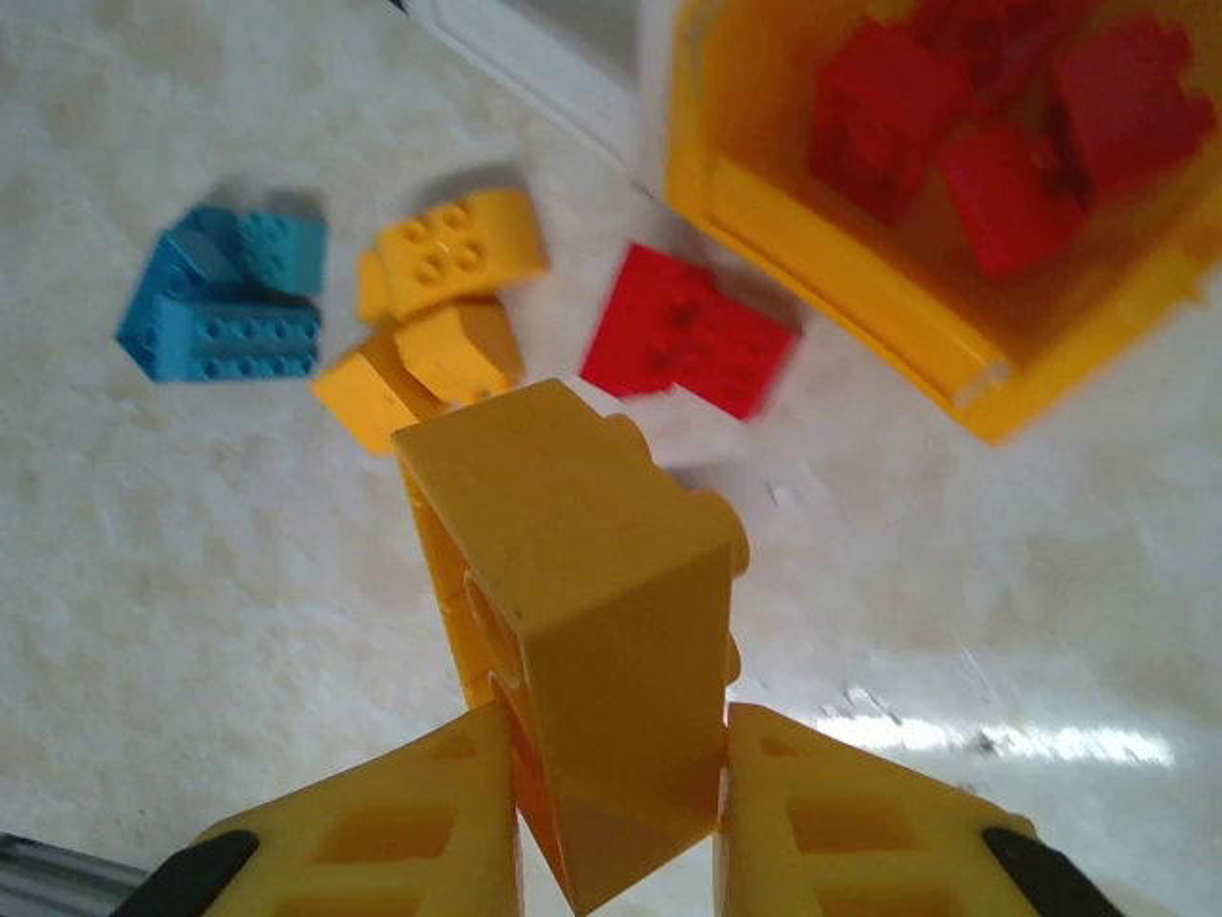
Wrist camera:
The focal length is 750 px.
Not the length, the width: how wide is the blue lego at (281, 247)?

36 mm

Give me the depth of the yellow bin.

182 mm

For this image, determine the depth of the blue lego at (281, 247).

324 mm

